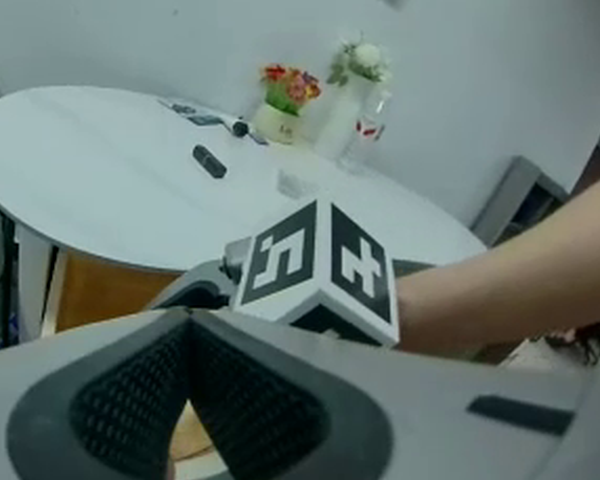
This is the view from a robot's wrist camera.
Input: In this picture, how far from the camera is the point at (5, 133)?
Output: Relative to the camera, the point at (5, 133) sits at a depth of 27.6 centimetres.
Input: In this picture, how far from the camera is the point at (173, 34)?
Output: Relative to the camera, the point at (173, 34) sits at a depth of 62.3 centimetres.
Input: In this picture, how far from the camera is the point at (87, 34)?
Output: Relative to the camera, the point at (87, 34) sits at a depth of 53.1 centimetres.
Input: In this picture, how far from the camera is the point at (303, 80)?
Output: Relative to the camera, the point at (303, 80) sits at a depth of 73.6 centimetres.
